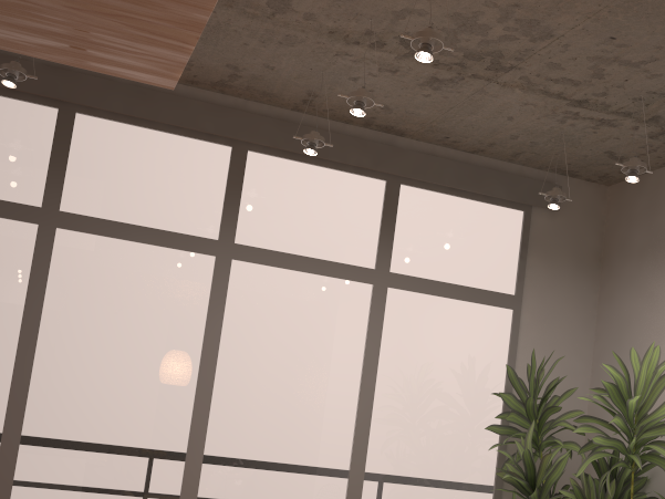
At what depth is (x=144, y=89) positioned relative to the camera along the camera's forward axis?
598 centimetres

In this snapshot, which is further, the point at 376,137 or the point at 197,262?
the point at 376,137

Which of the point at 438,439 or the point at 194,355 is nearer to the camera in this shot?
the point at 194,355

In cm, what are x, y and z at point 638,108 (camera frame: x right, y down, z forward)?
(170, -78, 536)

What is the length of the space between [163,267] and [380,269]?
1367mm

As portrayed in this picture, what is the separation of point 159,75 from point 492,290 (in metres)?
3.49

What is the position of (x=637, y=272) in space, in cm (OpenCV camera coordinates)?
(202, 15, 635)

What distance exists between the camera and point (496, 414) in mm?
6406

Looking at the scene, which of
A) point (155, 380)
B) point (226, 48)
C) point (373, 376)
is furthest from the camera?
point (373, 376)

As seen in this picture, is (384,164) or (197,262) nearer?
(197,262)

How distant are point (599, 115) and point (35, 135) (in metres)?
3.23

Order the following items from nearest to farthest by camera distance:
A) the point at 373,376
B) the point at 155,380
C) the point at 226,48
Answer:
the point at 226,48
the point at 155,380
the point at 373,376

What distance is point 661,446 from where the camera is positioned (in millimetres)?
4795

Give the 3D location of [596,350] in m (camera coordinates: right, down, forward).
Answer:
(1.84, 0.70, 6.65)

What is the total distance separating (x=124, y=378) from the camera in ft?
18.9

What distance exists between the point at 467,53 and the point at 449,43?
138 mm

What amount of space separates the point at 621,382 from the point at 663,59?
1.61m

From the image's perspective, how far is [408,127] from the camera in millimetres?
6273

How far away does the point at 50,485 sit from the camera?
5.55 m

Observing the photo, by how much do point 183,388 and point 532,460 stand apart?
2.10 m

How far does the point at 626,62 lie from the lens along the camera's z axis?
15.7ft

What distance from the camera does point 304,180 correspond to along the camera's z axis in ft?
20.5

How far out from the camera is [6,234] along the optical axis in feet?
18.6
